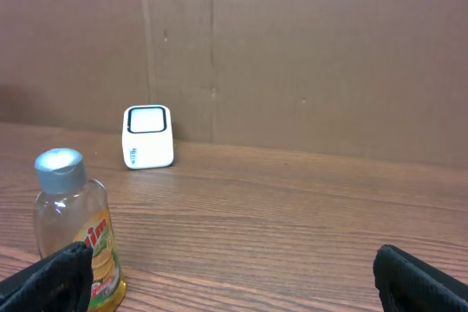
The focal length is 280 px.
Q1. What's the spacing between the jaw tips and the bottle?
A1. 0.175 meters

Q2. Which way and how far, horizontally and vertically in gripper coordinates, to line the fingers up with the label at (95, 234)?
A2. Left by 0.119 meters and down by 0.084 meters

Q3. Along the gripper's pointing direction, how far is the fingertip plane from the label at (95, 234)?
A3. 0.109 meters

